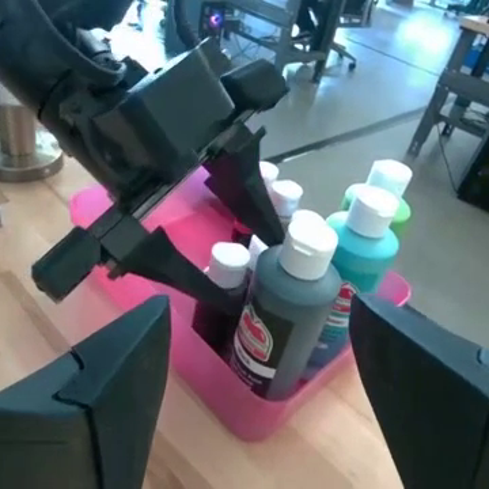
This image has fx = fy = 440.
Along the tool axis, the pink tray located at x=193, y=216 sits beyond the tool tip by 37.9 cm.
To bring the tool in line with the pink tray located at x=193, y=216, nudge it left.
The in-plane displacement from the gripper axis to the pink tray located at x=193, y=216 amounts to 5.1 cm left and 9.5 cm down.
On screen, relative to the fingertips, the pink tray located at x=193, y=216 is higher.
